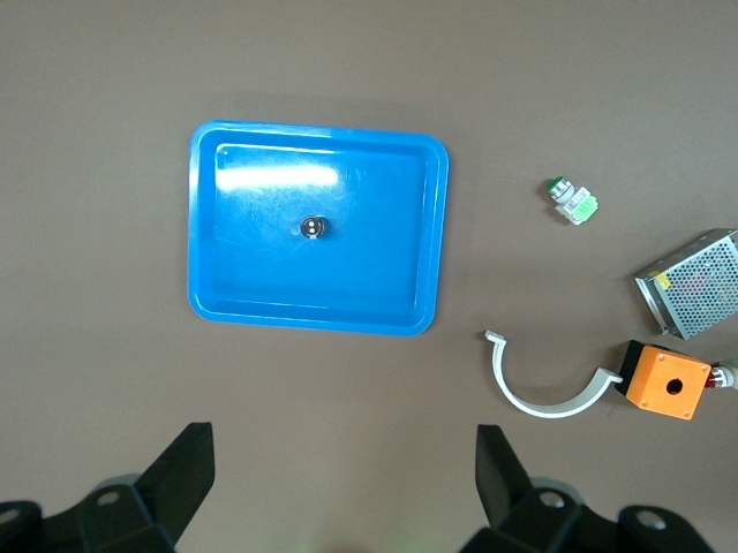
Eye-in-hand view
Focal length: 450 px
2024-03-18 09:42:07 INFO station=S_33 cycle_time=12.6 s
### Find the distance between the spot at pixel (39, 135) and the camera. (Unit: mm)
592

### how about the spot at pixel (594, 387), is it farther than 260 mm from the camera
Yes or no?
Yes.

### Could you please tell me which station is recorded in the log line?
The station recorded in the log line is S_33.

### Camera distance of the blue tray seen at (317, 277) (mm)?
618

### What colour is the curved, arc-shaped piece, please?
The curved piece is white.

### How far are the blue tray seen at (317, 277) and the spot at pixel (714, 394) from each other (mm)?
591

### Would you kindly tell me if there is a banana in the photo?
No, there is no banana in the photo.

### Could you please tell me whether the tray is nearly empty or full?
Nearly empty

